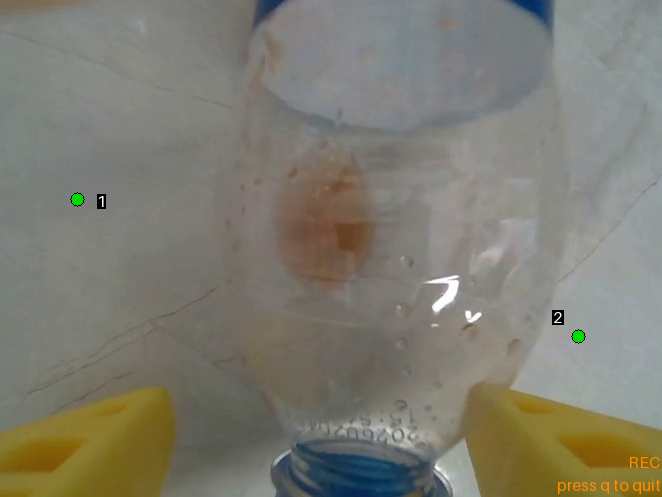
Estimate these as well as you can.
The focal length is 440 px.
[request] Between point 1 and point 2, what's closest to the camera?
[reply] point 1
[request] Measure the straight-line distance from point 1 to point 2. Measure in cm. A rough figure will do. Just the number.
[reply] 14
